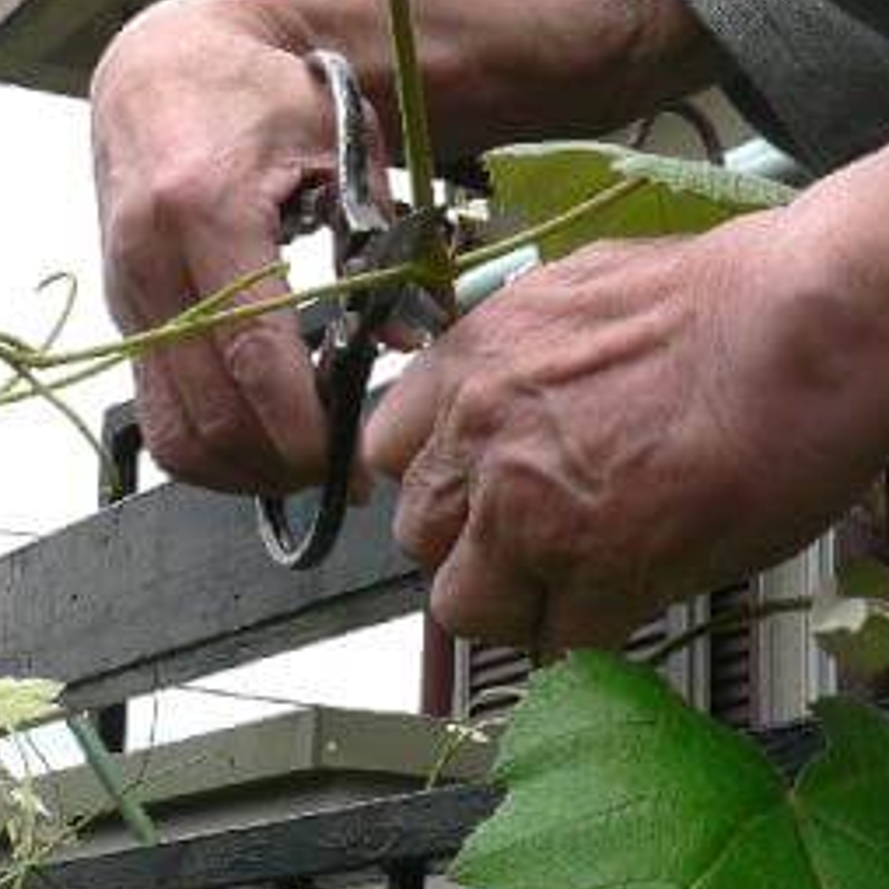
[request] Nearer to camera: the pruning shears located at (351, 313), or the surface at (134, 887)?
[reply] It looks like the pruning shears located at (351, 313) is nearer.
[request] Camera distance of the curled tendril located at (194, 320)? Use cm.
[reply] 104.8 cm from the camera.
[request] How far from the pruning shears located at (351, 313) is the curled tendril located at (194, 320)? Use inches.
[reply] Looks like 1.7 in.
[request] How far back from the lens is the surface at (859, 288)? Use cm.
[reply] 92.5 cm, roughly.
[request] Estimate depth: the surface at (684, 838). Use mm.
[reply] That's 930 mm.
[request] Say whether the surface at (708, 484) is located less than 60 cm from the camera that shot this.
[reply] nope
